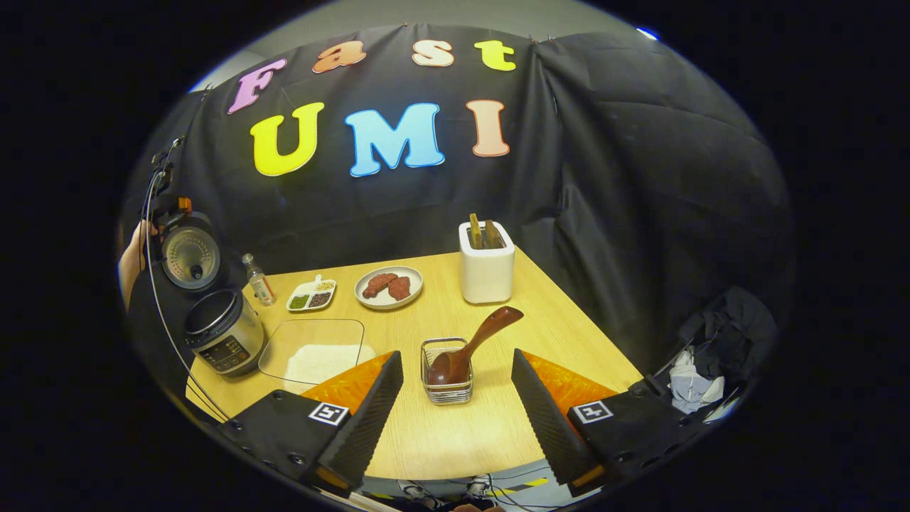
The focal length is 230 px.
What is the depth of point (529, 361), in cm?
11.9
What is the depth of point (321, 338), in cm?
46.1
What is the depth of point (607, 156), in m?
0.67
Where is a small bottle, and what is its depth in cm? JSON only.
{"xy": [264, 292], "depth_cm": 53.6}
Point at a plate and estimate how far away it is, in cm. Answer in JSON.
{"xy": [384, 301], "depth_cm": 60.1}
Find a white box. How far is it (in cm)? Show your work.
Pixel: (488, 264)
Opposite edges: (460, 263), (513, 261)
Apparent span = sqrt((513 - 460)^2 + (263 - 261)^2) = 53 px
Real span: about 12.2 cm
Distance from the camera = focal length * real span / apparent span = 230 * 12.2 / 53 = 52.9 cm
